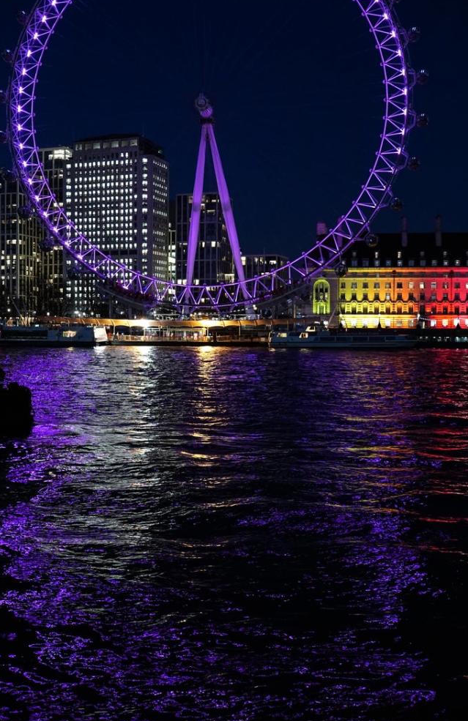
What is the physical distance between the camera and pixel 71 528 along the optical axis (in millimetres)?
12573

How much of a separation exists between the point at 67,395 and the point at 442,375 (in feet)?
89.8

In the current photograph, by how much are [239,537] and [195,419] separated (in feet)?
54.8

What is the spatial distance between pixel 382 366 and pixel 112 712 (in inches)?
2602

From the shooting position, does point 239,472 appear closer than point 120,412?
Yes

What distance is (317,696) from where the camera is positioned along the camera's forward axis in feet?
22.6

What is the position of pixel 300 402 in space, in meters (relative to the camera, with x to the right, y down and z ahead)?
(2.58, 1.62, 35.99)

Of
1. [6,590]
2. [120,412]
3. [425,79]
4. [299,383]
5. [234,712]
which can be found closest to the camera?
[234,712]

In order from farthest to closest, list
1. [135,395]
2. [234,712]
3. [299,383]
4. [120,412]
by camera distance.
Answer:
[299,383] → [135,395] → [120,412] → [234,712]

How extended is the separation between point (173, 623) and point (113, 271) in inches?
2778

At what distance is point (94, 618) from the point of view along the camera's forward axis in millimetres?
8580

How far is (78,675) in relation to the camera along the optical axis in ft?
23.6

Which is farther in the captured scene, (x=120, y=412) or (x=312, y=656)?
(x=120, y=412)

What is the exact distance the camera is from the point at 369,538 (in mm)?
12218

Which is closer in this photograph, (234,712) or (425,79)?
(234,712)

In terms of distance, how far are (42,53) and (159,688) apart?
199 ft

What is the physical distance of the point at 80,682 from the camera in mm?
7077

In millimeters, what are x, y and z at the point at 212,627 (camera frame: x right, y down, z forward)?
(-201, 2412, 8386)

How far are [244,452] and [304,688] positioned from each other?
1377 centimetres

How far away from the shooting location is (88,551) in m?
11.2

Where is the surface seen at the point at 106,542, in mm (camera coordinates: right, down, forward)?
(-1619, 2315, 11700)

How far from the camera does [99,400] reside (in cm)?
3642

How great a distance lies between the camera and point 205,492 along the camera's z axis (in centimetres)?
1553
